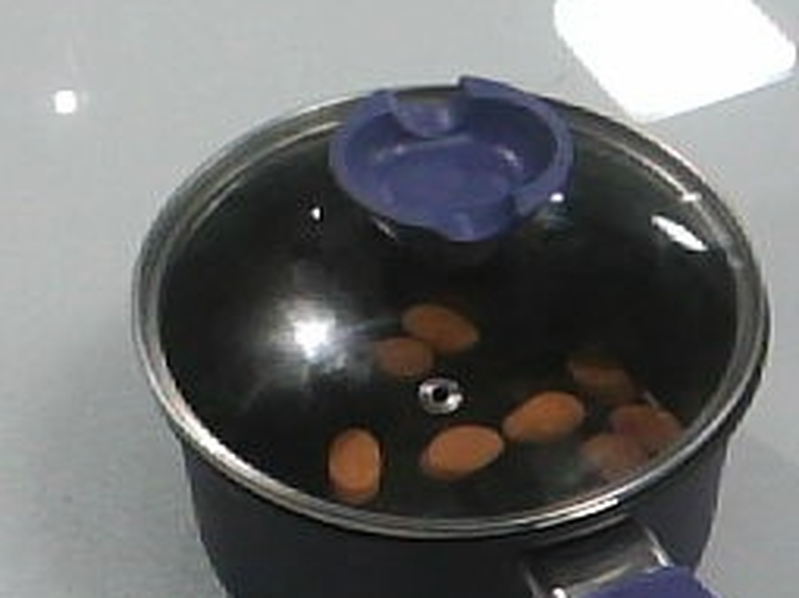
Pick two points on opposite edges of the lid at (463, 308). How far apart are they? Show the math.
True span: about 16.7 cm
Edges: (145, 358), (752, 264)
Apparent span = sqrt((752 - 145)^2 + (358 - 264)^2) = 614 px
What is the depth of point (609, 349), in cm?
46.0
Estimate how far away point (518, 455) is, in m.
0.46
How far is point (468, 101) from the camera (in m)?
0.40
